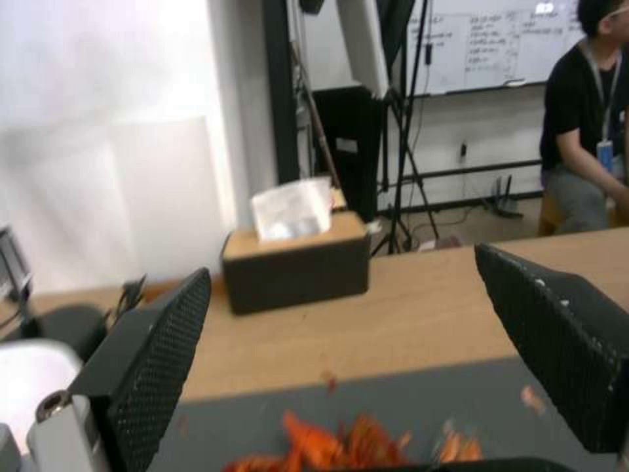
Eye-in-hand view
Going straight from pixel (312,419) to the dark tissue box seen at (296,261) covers 0.19 m.
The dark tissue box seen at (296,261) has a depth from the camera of 0.48 m.
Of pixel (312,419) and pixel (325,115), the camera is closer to pixel (312,419).
